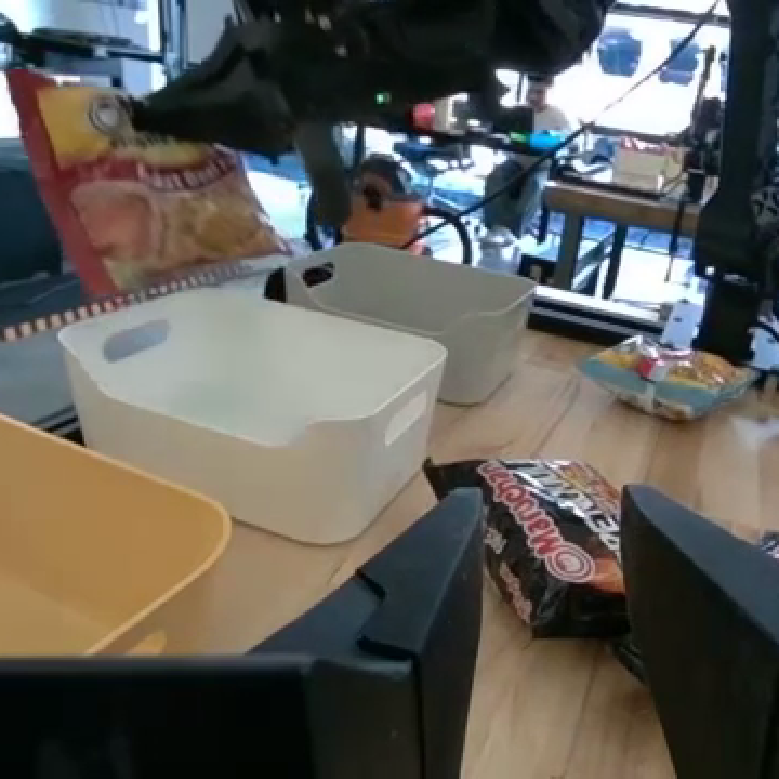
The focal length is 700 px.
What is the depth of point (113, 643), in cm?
20.0
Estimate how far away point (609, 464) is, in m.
0.522
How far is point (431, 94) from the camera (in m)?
0.422
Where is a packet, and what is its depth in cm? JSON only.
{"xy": [552, 529], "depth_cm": 34.4}
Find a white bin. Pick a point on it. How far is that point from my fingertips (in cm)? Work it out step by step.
Where the fingertips would meet: at (549, 520), depth ≈ 11.0 cm
White bin: at (254, 397), depth ≈ 51.2 cm
Ahead = object depth - fingertip depth = 51.2 - 11.0 = 40.2 cm
Right of the fingertips ≈ -17.8 cm
Down from the fingertips ≈ -2.0 cm
Straight-line distance = sqrt(ahead^2 + right^2 + down^2) = sqrt(40.2^2 + (-17.8)^2 + (-2.0)^2) = 44.0 cm
